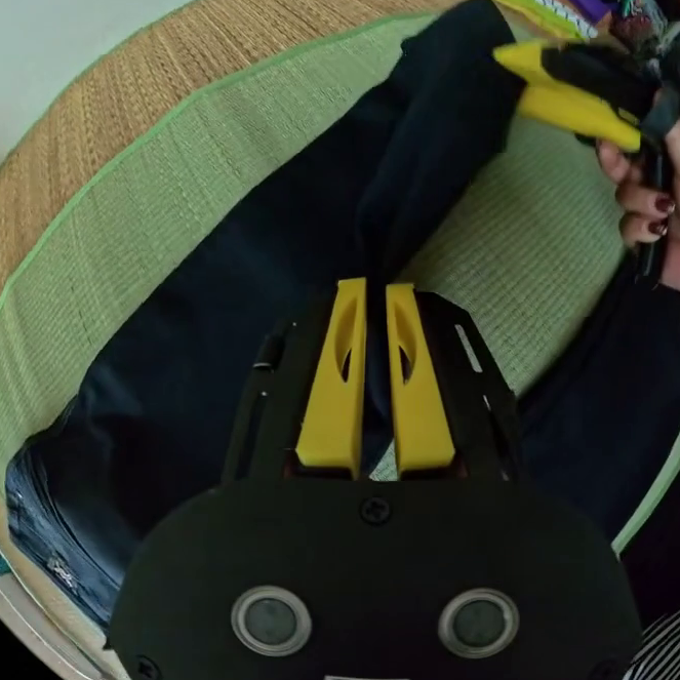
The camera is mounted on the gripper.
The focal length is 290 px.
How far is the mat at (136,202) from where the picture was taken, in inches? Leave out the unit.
7.3
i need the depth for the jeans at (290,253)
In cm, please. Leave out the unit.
17.3
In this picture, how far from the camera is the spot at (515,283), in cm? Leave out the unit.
17.4
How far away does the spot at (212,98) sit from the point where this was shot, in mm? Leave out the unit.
184
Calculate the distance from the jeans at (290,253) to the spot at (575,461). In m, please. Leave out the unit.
0.252
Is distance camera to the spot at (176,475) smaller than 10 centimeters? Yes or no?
No
